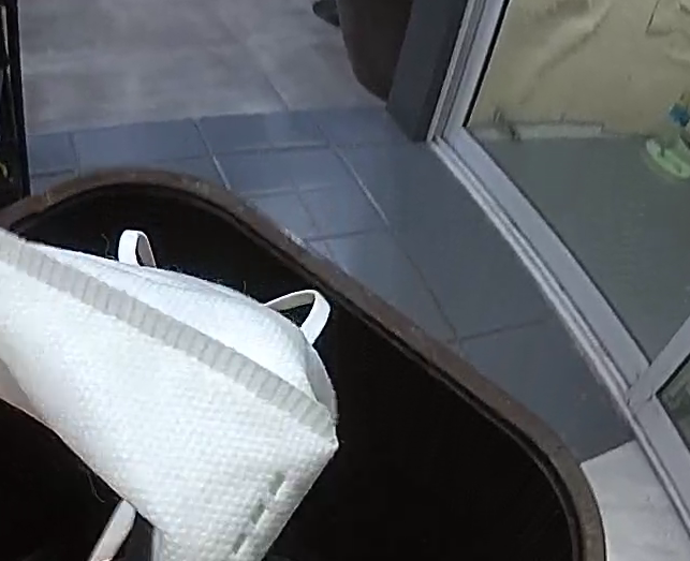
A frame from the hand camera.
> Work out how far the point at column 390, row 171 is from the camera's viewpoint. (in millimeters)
approx. 1520mm
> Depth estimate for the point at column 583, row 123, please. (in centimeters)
approx. 176.1cm
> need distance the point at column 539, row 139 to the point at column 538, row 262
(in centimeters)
approx. 44.1cm
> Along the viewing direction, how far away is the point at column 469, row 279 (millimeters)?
approx. 1311mm
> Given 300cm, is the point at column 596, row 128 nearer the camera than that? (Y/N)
Y
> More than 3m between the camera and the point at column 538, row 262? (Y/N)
N
